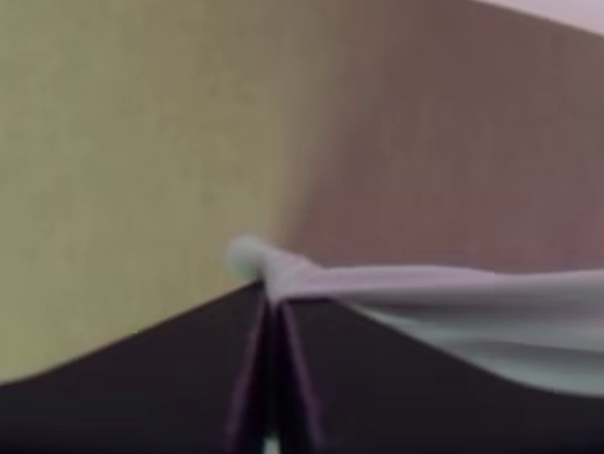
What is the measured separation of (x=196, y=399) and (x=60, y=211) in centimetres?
13.3

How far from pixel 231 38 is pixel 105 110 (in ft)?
0.149

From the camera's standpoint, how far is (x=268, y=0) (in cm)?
19.6

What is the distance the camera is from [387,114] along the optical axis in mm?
201

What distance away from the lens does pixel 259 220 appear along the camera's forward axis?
0.189 meters

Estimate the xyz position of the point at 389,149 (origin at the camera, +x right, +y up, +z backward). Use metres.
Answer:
(0.027, 0.024, -0.200)

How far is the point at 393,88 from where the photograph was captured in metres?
0.203

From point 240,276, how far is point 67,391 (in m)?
0.125

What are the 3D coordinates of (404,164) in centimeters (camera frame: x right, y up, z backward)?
(3.2, 1.9, -20.1)

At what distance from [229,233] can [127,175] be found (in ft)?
0.112

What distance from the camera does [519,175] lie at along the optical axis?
21.0cm

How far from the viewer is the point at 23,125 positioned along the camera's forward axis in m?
0.175

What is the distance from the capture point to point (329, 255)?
192 mm

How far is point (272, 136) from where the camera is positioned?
192mm

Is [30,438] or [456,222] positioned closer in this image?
[30,438]

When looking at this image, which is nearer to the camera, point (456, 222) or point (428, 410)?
point (428, 410)

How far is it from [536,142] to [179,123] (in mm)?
121

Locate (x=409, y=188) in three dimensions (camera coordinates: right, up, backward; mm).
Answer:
(34, 12, -200)

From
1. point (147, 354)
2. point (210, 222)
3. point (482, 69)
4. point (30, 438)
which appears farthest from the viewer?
point (482, 69)

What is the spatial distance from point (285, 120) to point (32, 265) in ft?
0.285

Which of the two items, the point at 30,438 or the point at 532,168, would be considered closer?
the point at 30,438

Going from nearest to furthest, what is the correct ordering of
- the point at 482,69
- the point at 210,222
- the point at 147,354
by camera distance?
1. the point at 147,354
2. the point at 210,222
3. the point at 482,69

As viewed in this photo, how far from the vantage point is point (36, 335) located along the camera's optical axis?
0.560ft
